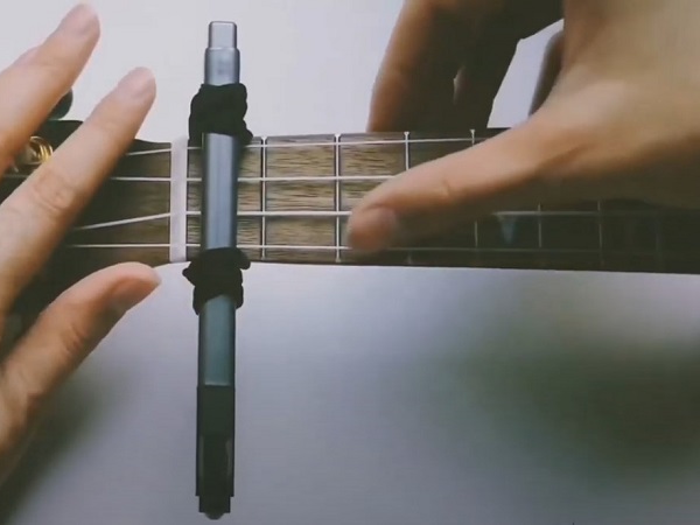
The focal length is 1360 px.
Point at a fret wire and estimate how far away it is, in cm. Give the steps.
Position in the image: (407, 168)
Edge pixels: (407, 132), (410, 264)
Size in the image = sqrt((410 - 407)**2 + (264 - 132)**2) = 132 px
True size ~ 3.8 cm
Distance = focal length * true size / size in the image = 1360 * 3.8 / 132 = 39.2 cm
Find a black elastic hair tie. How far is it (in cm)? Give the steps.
Position in the image: (222, 259)
Edge pixels: (198, 313), (219, 86)
Size in the image = sqrt((219 - 198)**2 + (313 - 86)**2) = 228 px
True size ~ 6.4 cm
Distance = focal length * true size / size in the image = 1360 * 6.4 / 228 = 38.2 cm
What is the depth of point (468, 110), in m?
0.448
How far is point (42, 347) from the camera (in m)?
0.383
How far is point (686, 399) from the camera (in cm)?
41.7
